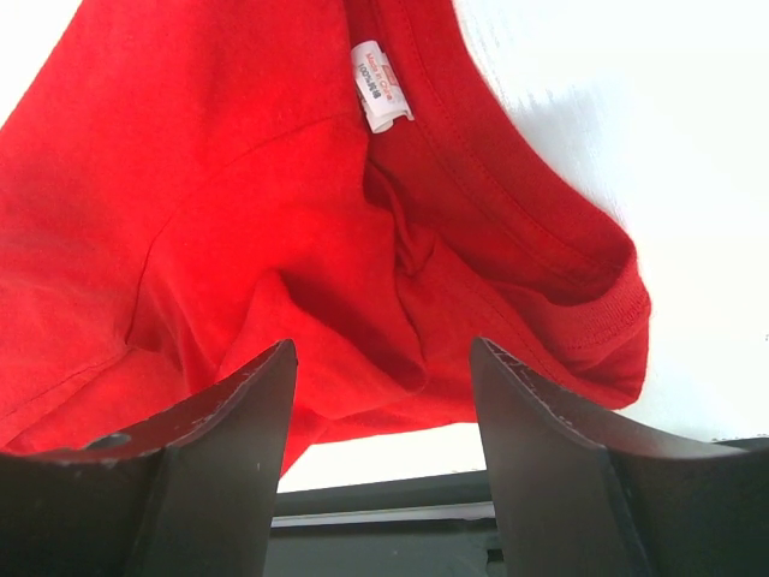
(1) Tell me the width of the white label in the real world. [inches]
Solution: 0.5 inches
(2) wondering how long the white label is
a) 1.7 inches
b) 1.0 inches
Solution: b)
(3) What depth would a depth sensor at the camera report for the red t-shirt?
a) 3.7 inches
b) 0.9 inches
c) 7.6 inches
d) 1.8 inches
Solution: c)
